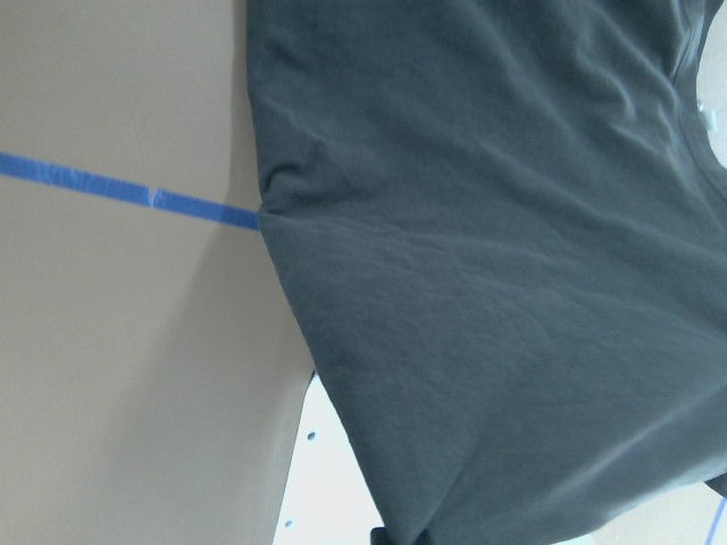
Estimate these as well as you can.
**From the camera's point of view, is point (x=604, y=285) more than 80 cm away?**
no

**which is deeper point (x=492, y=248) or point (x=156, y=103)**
point (x=492, y=248)

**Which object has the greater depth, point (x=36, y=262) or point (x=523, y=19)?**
point (x=523, y=19)

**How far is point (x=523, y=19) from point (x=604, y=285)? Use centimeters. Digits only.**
17.5

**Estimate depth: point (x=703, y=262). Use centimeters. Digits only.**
38.1

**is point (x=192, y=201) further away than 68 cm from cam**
no

